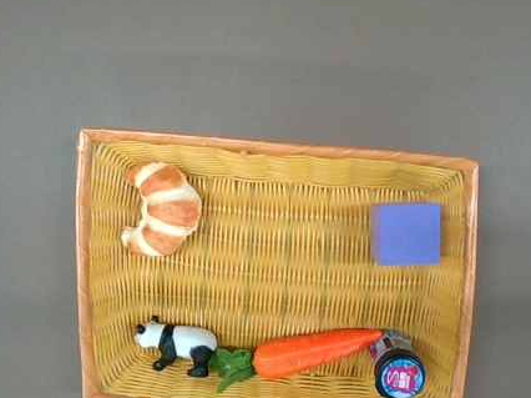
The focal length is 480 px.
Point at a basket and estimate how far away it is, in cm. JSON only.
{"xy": [276, 263], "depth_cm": 54.3}
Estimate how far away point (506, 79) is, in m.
0.526
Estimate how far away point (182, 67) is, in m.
0.522
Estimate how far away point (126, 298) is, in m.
0.536
